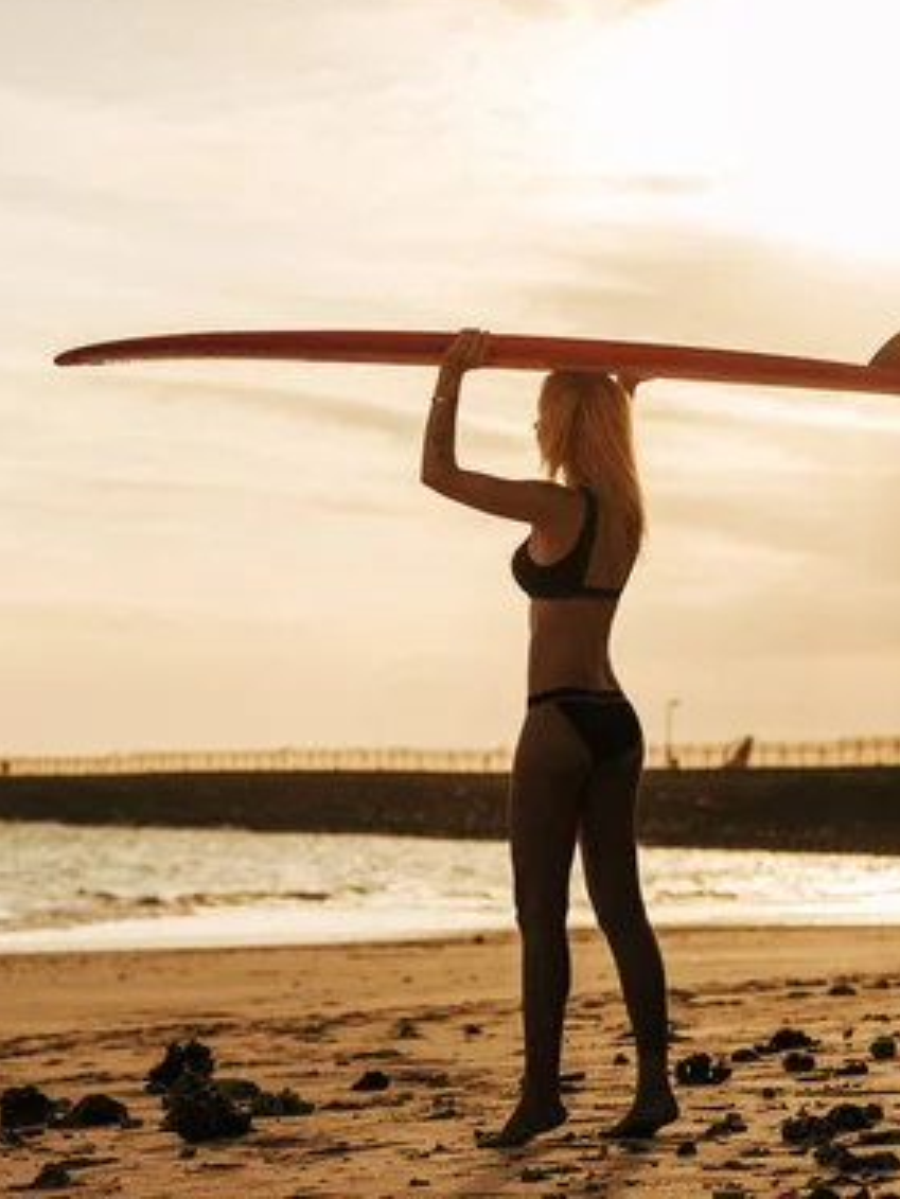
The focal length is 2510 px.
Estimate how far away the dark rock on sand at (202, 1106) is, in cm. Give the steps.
Endpoints: (163, 1116), (251, 1116)
True size ≈ 27.9 cm
Size in pixels = 251 - 163 = 88 px
Distance from the camera = focal length × true size / size in pixels = 2510 × 27.9 / 88 = 795.8 cm
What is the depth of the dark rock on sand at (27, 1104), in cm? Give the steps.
Endpoints: (0, 1107), (58, 1107)
True size ≈ 21.6 cm
Size in pixels = 58 - 0 = 58 px
Distance from the camera = focal length × true size / size in pixels = 2510 × 21.6 / 58 = 934.8 cm
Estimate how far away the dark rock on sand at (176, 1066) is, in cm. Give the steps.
Endpoints: (147, 1072), (214, 1071)
True size ≈ 26.8 cm
Size in pixels = √((214 - 147)² + (1072 - 1071)²) = 67 px
Distance from the camera = focal length × true size / size in pixels = 2510 × 26.8 / 67 = 1004.0 cm
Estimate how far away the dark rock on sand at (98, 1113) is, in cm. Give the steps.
Endpoints: (57, 1114), (129, 1109)
True size ≈ 24.7 cm
Size in pixels = √((129 - 57)² + (1114 - 1109)²) = 72 px
Distance from the camera = focal length × true size / size in pixels = 2510 × 24.7 / 72 = 861.1 cm
